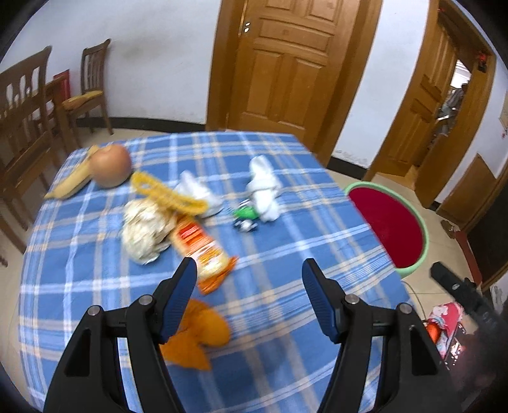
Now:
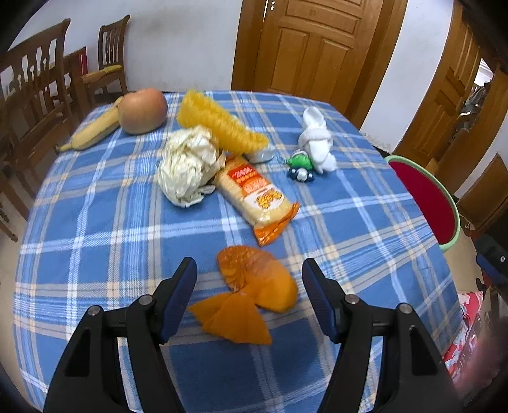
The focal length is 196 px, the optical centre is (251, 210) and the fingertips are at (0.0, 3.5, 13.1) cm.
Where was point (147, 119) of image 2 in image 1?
[115, 175]
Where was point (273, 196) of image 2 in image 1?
[213, 253]
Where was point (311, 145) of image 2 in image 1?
[256, 196]
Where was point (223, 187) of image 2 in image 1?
[175, 244]
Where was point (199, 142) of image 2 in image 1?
[147, 215]
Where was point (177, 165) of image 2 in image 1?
[133, 233]
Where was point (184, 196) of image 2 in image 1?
[143, 256]
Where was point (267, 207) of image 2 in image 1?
[207, 264]
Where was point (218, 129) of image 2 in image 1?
[162, 202]
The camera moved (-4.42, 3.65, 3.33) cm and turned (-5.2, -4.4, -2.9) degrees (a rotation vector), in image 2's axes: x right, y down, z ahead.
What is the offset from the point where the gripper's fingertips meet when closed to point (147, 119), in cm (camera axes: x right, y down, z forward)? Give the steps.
Match in image 1: (115, 175)
Lens distortion: too large to triangulate
Estimated depth ≈ 20.8 cm
Right of the camera ≈ -13.5 cm
Down from the camera ≈ -11.7 cm
Offset = (right, down, depth) - fingertips = (-13.5, -11.7, 20.8) - (0.0, 3.5, 13.1) = (-13.5, -15.2, 7.7) cm
Would the fingertips close on that exact spot? no
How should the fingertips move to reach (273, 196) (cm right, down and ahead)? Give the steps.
Match in image 1: (213, 253)
Lens distortion: small
With the camera's turn undone = (213, 253) rotated by (5.2, 4.4, 2.9) degrees = (227, 233)
Disparity in x = 227 - 273 = -46 px
Pixels from centre = 227 - 251 = -24 px
Depth = (focal length · move right - pixels from centre · move ahead) / disparity = (196 · (-4.42) - (-24) · 3.33) / (-46) = (-866.32 - (-79.92)) / (-46) = -786.4 / (-46) = 17.1 cm
Right of the camera = (x - centre x) · depth / focal length = (273 - 251) · 17.1 / 196 = 1.9 cm
Down from the camera = (y - centre y) · depth / focal length = (196 - 210) · 17.1 / 196 = -1.2 cm
Offset = (right, down, depth) - fingertips = (1.9, -1.2, 17.1) - (0.0, 3.5, 13.1) = (1.9, -4.7, 4.0) cm
Would the fingertips close on that exact spot? no
